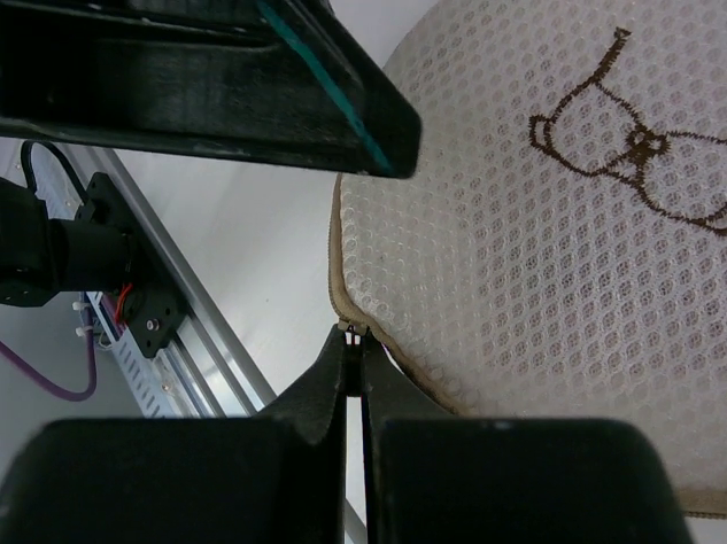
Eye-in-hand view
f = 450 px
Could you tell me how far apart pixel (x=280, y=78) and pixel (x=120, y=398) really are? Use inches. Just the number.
17.5
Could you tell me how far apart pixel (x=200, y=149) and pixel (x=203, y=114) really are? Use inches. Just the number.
0.3
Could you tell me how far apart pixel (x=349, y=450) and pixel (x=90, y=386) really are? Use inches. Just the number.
16.9
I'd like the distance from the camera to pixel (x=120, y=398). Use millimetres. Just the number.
434
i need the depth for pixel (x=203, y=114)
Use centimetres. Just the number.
8.8
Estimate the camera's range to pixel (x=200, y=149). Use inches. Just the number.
3.5
